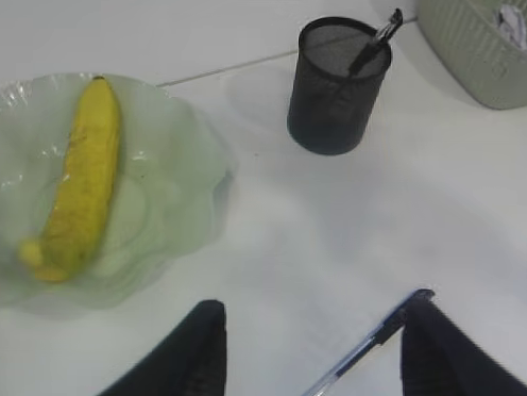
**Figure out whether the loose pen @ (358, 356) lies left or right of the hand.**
Right, judging by the image.

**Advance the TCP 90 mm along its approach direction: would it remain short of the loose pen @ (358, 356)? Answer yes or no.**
Yes.

